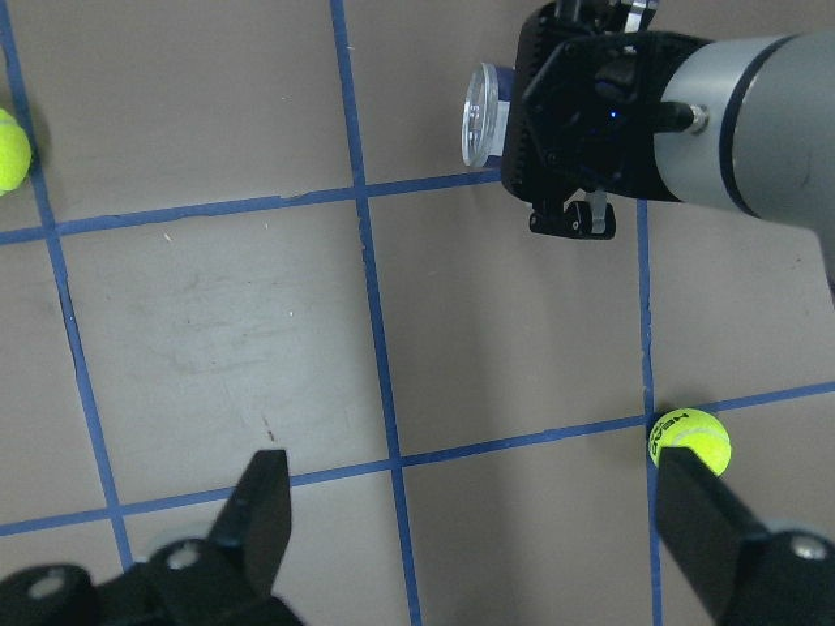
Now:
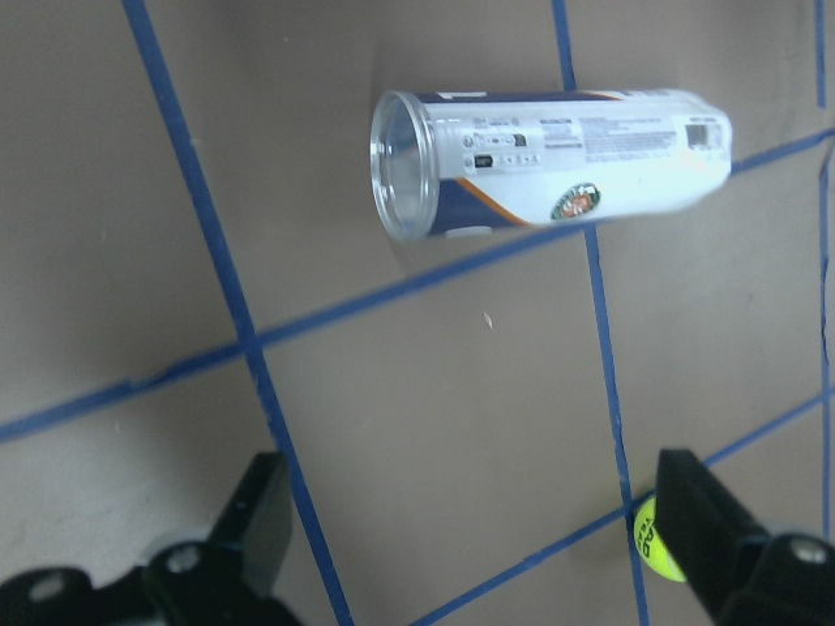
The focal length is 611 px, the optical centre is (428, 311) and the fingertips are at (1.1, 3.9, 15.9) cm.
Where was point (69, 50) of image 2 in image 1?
out of view
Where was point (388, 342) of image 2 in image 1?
[458, 217]
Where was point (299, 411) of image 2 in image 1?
[385, 250]
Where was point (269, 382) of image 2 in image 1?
[368, 222]
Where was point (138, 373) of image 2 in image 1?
[286, 193]
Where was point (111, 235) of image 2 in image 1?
[288, 99]
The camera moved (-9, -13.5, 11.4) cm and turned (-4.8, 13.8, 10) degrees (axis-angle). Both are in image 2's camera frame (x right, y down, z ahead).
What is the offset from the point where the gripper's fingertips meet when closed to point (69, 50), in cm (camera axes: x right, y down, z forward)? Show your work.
Match in image 1: out of view, so can't triangulate
Depth by eye ≈ 28.3 cm
Right of the camera = (x − centre x) × depth / focal length = (69 − 428) × 28.3 / 611 = -16.6 cm
Down from the camera = (y − centre y) × depth / focal length = (50 − 311) × 28.3 / 611 = -12.1 cm
Offset = (right, down, depth) − fingertips = (-16.6, -12.1, 28.3) − (1.1, 3.9, 15.9) = (-17.7, -16.0, 12.4) cm
Would the fingertips close on that exact spot? no
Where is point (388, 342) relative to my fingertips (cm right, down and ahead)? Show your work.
Match in image 1: (458, 217)
Lens distortion: small
Corrected for the turn = (458, 217) rotated by (4.8, -13.8, -10) degrees = (287, 170)
Shift in y = 170 − 342 = -172 px
Pixels from centre = 170 − 311 = -141 px
Depth = (focal length × move down − pixels from centre × move ahead) / shift = (611 × (-13.5) − (-141) × 11.4) / (-172) = (-8248.5 − (-1607.4)) / (-172) = -6641.1 / (-172) = 38.6 cm
Right of the camera = (x − centre x) × depth / focal length = (388 − 428) × 38.6 / 611 = -2.5 cm
Down from the camera = (y − centre y) × depth / focal length = (342 − 311) × 38.6 / 611 = 2.0 cm
Offset = (right, down, depth) − fingertips = (-2.5, 2.0, 38.6) − (1.1, 3.9, 15.9) = (-3.6, -1.9, 22.7) cm
Would the fingertips close on that exact spot? no
